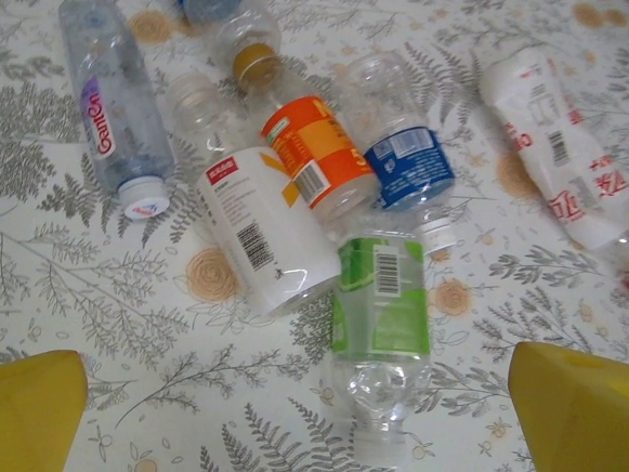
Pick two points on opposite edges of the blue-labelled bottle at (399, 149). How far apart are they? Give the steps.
Real span ≈ 15.6 cm
Edge pixels: (360, 59), (442, 248)
Apparent span = √((442 - 360)² + (248 - 59)²) = 206 px
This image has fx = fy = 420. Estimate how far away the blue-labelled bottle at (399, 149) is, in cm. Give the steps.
Distance from the camera = focal length · real span / apparent span = 420 · 15.6 / 206 = 31.8 cm
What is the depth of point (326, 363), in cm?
30.0
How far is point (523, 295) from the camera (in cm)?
34.6
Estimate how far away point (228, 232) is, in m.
0.267
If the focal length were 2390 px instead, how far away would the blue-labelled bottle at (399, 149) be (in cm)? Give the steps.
Distance from the camera = focal length · real span / apparent span = 2390 · 15.6 / 206 = 181.0 cm
